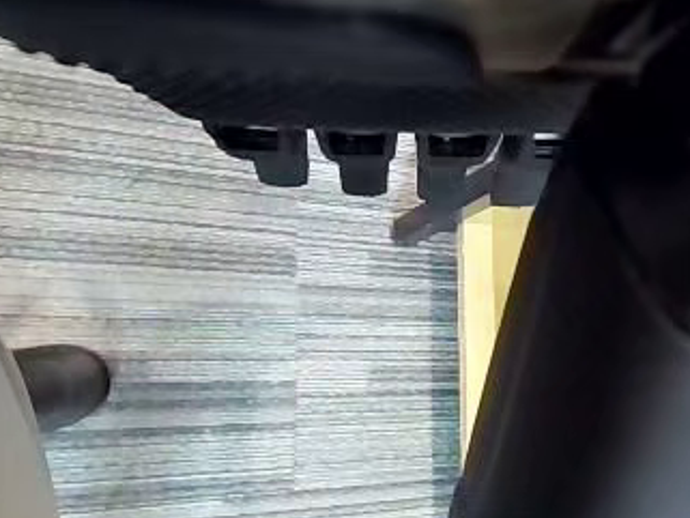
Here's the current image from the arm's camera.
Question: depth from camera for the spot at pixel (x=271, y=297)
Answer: 590 mm

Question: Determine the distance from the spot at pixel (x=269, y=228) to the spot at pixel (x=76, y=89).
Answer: 190 mm

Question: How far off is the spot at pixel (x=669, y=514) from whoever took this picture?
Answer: 42 mm

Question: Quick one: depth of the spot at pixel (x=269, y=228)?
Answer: 596 mm

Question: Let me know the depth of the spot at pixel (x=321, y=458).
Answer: 587 mm

